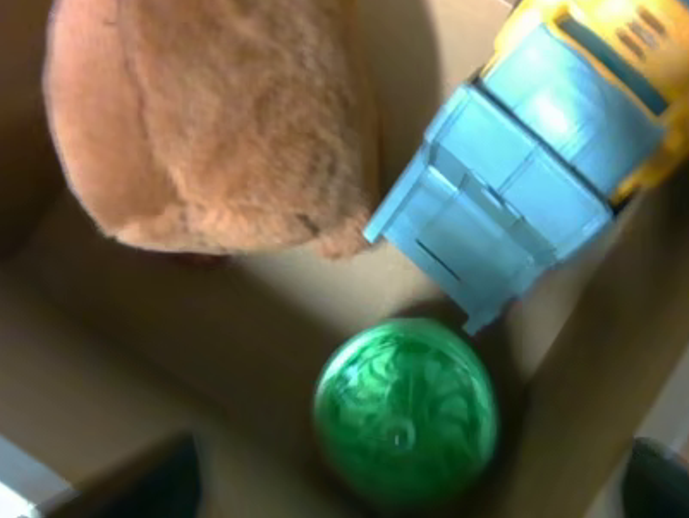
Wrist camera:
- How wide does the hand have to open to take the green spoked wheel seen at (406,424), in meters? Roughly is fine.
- 0.05 m
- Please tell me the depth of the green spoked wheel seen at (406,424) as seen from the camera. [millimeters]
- 154 mm
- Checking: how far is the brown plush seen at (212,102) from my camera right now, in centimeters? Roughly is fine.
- 13 cm
